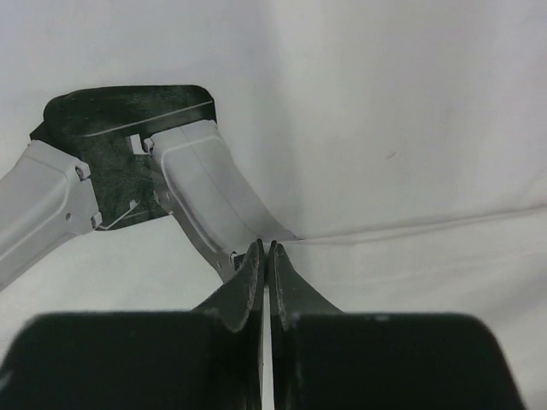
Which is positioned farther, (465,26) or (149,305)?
(149,305)

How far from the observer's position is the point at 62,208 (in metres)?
0.152

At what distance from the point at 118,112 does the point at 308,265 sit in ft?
0.357

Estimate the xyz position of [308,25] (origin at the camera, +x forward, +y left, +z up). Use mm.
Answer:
(138, -15, 75)

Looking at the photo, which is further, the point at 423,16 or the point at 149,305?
the point at 149,305

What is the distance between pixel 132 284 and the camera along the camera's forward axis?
159mm

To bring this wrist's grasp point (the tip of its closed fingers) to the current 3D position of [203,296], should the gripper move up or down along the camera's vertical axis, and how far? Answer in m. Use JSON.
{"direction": "down", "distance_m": 0.023}

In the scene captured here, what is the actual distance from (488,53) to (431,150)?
46 mm

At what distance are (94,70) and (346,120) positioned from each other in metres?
0.111

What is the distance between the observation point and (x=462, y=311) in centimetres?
16.1

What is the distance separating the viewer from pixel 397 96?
143 mm

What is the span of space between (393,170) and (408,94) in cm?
3.3

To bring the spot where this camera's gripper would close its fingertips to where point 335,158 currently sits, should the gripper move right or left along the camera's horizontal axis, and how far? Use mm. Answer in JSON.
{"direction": "right", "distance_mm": 30}

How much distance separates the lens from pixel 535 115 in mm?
144

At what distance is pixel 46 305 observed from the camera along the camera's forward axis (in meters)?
0.161

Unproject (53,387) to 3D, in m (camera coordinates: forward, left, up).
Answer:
(0.030, 0.020, -0.016)

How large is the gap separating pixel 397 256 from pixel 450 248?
0.025 meters

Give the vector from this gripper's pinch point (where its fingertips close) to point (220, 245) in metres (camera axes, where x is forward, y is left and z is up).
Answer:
(0.006, 0.022, 0.002)

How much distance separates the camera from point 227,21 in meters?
0.138

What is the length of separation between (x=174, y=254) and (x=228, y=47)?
95 millimetres

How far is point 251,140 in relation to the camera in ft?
0.482

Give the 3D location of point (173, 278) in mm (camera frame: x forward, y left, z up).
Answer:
(158, 47, -35)

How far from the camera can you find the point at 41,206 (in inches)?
5.99

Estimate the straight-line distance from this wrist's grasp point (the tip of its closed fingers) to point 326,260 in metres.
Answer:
0.029
